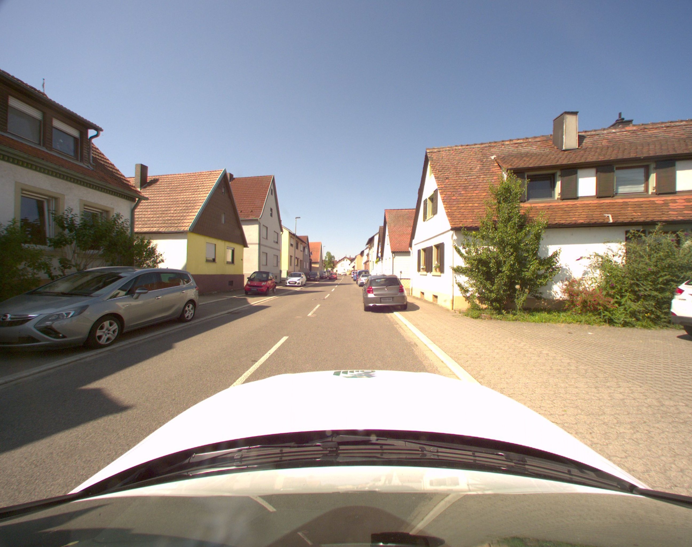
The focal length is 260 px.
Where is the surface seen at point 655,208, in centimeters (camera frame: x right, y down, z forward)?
(1006, -206, 857)

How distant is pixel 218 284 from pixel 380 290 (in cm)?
1280

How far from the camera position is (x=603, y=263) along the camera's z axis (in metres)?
7.94

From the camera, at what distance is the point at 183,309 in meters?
7.75

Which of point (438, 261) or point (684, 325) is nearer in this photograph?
point (684, 325)

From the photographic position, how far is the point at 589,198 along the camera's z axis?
9.46 m

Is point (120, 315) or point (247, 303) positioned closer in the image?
point (120, 315)

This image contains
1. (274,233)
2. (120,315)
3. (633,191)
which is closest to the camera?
(120,315)

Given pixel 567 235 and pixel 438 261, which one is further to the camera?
pixel 438 261

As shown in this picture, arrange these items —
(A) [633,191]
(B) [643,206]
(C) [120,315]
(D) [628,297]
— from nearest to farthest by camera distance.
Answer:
1. (C) [120,315]
2. (D) [628,297]
3. (B) [643,206]
4. (A) [633,191]

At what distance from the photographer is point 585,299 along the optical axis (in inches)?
300

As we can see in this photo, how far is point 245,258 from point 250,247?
1185mm

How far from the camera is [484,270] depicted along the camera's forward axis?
8.75 meters

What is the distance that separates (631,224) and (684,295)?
3984 mm

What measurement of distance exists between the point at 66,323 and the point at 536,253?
11449 mm

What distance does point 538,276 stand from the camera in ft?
27.2

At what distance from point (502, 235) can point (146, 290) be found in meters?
10.2

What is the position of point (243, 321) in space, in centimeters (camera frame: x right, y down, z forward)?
(-343, 157, 826)

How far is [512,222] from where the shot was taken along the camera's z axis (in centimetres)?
856

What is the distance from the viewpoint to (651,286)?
714 centimetres

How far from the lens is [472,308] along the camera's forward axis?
362 inches

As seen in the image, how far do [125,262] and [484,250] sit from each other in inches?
507

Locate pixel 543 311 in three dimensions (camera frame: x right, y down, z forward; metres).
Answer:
(5.82, 1.17, 7.83)
